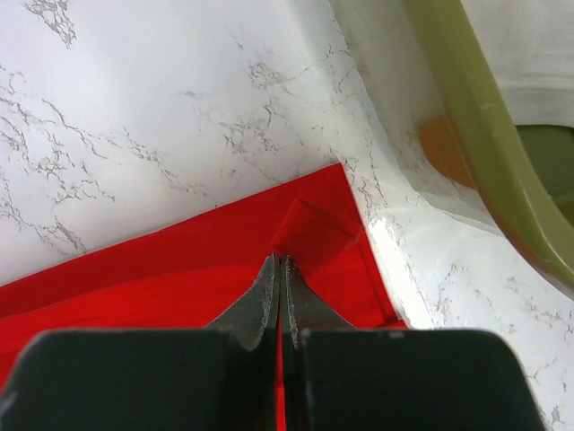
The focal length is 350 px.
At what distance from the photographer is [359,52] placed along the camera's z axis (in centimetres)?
22.4

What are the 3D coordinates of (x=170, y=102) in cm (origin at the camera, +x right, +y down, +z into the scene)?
(-8.6, -8.5, 26.1)

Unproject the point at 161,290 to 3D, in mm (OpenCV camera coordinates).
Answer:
(-94, 56, 266)

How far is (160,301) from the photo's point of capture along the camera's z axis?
0.874ft

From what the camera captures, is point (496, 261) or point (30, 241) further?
point (30, 241)

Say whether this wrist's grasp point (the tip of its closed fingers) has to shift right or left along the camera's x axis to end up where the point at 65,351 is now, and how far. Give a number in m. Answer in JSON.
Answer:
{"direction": "left", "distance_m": 0.019}

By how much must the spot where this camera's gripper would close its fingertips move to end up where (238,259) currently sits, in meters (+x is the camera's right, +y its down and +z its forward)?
(-0.033, 0.010, 0.108)

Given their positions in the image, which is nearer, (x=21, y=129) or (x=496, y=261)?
(x=496, y=261)

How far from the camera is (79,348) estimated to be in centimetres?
3.3

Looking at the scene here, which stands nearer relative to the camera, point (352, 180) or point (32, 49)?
point (352, 180)

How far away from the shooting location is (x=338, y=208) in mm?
250

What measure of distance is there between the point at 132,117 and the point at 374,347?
0.28m

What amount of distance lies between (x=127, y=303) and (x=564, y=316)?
0.32 metres

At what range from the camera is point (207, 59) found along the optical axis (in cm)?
25.4

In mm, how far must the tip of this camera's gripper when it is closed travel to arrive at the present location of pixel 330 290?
116

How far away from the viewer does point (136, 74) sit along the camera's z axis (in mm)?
262

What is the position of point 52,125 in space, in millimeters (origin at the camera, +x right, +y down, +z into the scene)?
(-185, -72, 276)

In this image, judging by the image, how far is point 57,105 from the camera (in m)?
0.27

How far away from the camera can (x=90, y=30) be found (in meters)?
0.26

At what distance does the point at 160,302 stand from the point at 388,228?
0.585 ft

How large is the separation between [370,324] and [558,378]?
0.439 ft

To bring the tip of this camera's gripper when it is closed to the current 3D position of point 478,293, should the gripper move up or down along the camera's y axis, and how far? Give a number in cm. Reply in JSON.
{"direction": "down", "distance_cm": 3.3}

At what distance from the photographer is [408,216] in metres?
0.25

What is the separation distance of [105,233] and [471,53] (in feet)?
0.91

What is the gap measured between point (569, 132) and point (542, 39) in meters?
0.06
